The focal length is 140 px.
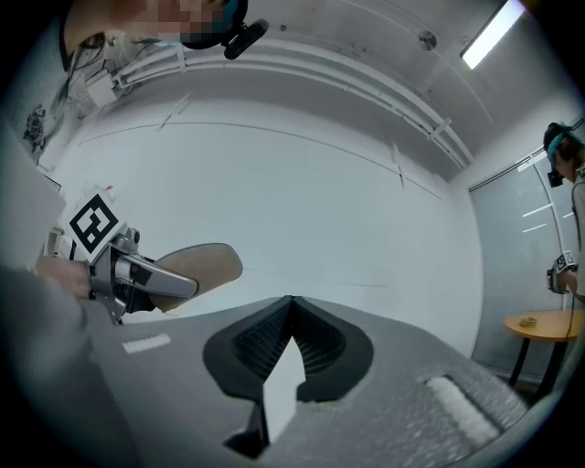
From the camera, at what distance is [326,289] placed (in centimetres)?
75.4

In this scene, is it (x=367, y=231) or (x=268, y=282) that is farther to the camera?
(x=367, y=231)

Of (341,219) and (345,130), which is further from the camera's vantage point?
(345,130)

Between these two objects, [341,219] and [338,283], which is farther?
[341,219]

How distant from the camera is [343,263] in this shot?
2.650ft

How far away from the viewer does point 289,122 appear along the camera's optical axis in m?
1.019

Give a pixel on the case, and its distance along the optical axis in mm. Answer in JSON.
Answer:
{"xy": [197, 267], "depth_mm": 186}

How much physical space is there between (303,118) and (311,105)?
305 mm

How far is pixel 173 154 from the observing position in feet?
2.560

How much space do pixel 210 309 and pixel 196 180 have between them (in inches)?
31.27

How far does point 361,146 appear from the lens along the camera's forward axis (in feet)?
3.642

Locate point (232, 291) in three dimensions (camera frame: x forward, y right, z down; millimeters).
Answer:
(671, -323, 322)

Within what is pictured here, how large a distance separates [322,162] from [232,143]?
686 millimetres

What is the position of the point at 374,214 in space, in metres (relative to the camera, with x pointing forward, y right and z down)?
(0.936, 0.602, -0.123)

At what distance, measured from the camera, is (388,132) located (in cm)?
129.4

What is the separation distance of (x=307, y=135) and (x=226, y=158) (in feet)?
2.198

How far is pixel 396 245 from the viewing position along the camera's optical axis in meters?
0.909

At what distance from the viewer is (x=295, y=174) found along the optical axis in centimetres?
89.9
